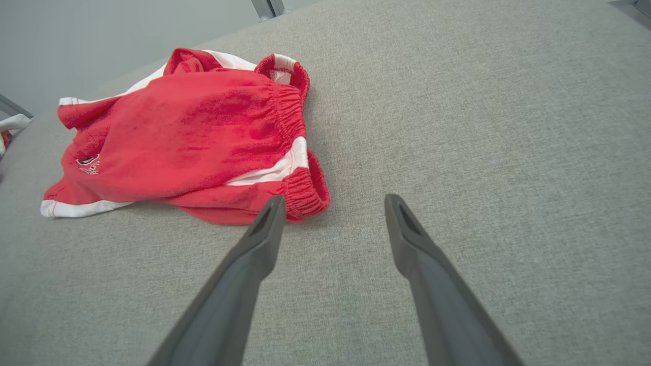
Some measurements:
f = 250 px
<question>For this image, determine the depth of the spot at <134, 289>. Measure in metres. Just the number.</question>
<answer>0.193</answer>
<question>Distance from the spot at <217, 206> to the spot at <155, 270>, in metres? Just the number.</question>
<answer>0.081</answer>
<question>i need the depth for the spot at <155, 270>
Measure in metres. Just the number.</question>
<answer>0.194</answer>
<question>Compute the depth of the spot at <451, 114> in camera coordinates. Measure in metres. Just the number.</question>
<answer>0.190</answer>
